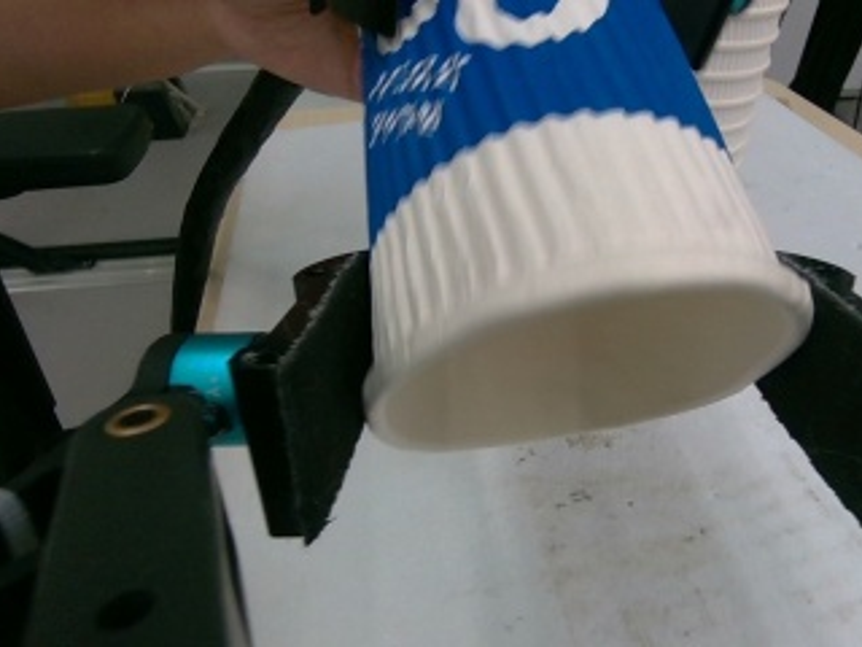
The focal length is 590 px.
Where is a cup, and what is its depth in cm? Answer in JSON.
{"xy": [569, 230], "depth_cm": 7.3}
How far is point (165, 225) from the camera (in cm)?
152.1
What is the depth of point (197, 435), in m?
0.068
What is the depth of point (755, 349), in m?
0.095
